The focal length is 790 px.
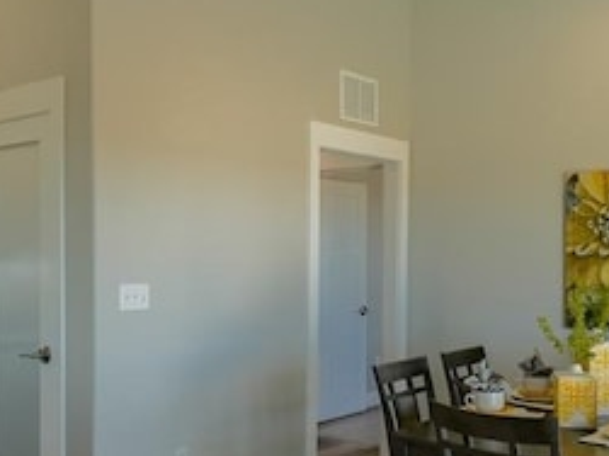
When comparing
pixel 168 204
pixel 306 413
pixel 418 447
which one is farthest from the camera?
pixel 306 413

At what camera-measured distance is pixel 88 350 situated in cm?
352

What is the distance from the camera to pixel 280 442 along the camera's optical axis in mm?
4459

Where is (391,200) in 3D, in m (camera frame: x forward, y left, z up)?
(5.34, -0.58, 0.18)

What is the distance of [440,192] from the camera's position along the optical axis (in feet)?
17.1

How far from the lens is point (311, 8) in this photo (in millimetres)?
4707

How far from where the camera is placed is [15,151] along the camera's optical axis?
3.99 meters

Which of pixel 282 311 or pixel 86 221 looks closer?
pixel 86 221

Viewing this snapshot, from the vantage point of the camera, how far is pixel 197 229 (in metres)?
3.98

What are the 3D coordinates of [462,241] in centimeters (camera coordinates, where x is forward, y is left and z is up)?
(510, -101, -10)

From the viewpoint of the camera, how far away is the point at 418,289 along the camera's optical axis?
207 inches

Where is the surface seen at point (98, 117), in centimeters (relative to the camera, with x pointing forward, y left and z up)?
(354, 91, 48)

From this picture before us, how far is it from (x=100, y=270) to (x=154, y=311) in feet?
1.21

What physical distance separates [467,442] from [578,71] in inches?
116

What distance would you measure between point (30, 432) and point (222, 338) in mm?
1058

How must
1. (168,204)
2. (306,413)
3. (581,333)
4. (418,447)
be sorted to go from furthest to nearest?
(306,413), (168,204), (581,333), (418,447)

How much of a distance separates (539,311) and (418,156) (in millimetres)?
1310

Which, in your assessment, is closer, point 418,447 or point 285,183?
point 418,447

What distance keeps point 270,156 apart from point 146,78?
0.90m

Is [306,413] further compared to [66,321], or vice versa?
[306,413]

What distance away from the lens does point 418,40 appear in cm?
540

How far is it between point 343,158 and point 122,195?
196cm

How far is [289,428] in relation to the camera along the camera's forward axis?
4.53m
